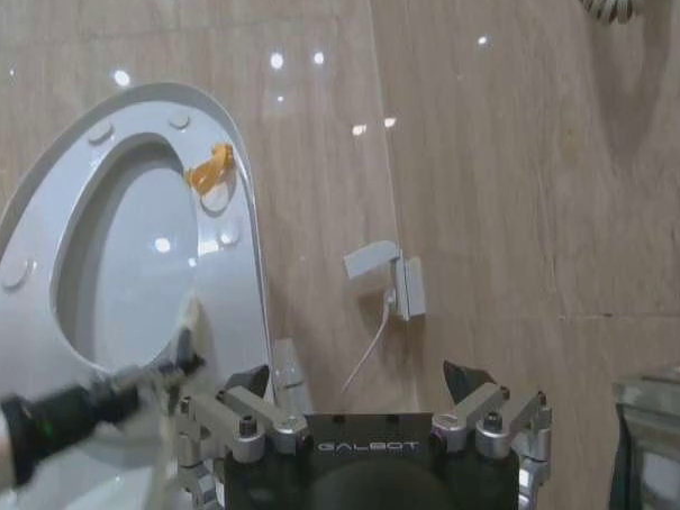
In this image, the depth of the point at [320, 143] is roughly 90.5cm.
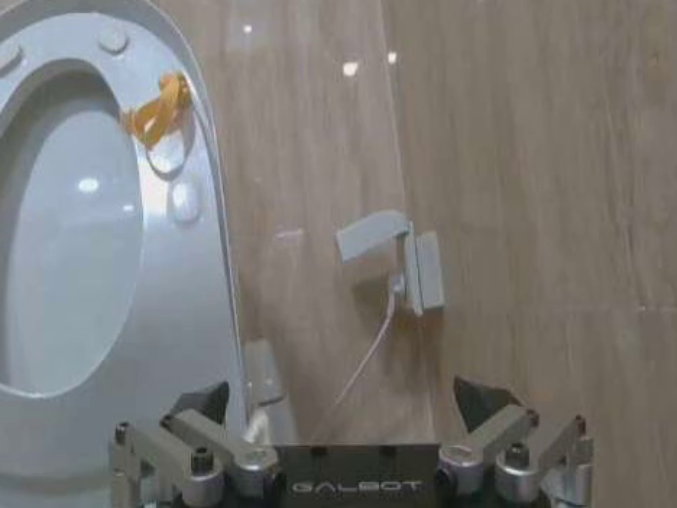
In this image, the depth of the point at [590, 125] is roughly 33.8cm.
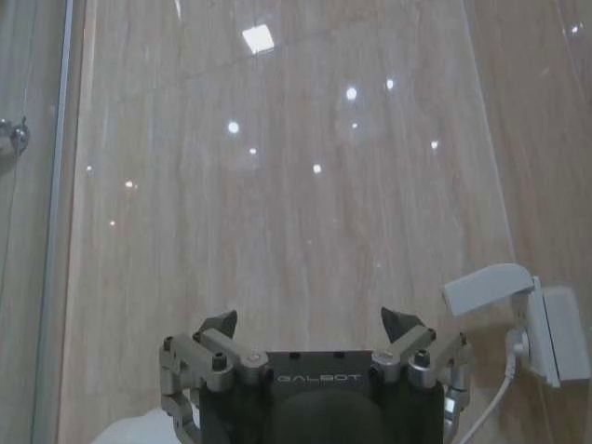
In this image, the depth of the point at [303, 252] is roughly 65.4cm.
